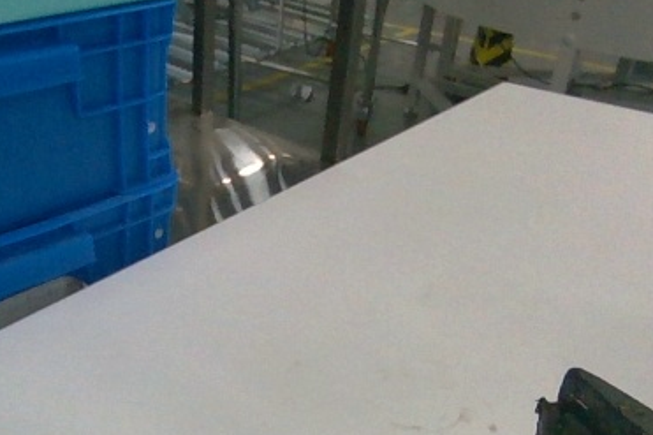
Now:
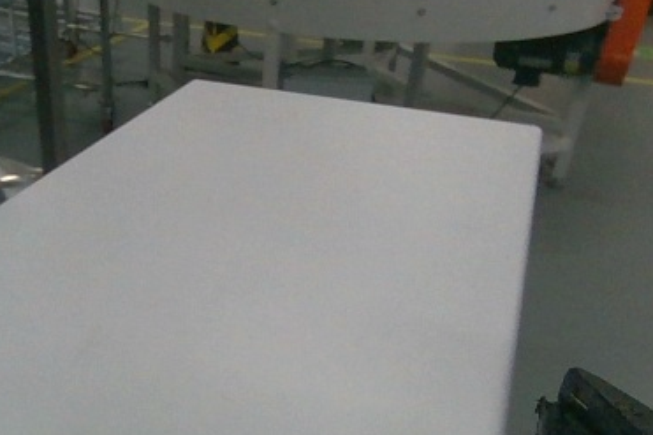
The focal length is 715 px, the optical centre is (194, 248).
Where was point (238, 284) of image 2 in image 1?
[567, 269]
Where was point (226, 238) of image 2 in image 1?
[550, 227]
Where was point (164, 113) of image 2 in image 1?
[475, 108]
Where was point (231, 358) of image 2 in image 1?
[566, 329]
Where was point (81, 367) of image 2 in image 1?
[422, 310]
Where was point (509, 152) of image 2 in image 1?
out of view
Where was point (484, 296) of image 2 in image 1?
out of view
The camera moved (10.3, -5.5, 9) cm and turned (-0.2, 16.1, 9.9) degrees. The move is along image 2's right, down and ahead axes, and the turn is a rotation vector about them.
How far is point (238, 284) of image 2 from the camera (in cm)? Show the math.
In image 1: (567, 269)
Lens distortion: small
Without the rotation = (567, 269) rotated by (0.2, -16.1, -9.9) degrees = (338, 223)
Parallax in x = 338 - 238 = 100 px
Pixels from centre = 338 - 194 = 144 px
Depth = (focal length · move right - pixels from centre · move ahead) / parallax = (715 · 10.3 - 144 · 9) / 100 = (7364.5 - 1296) / 100 = 6068.5 / 100 = 60.7 cm
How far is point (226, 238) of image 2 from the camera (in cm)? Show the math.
In image 1: (550, 227)
Lens distortion: small
Without the rotation = (550, 227) rotated by (0.2, -16.1, -9.9) degrees = (318, 187)
Parallax in x = 318 - 226 = 92 px
Pixels from centre = 318 - 194 = 124 px
Depth = (focal length · move right - pixels from centre · move ahead) / parallax = (715 · 10.3 - 124 · 9) / 92 = (7364.5 - 1116) / 92 = 6248.5 / 92 = 67.9 cm
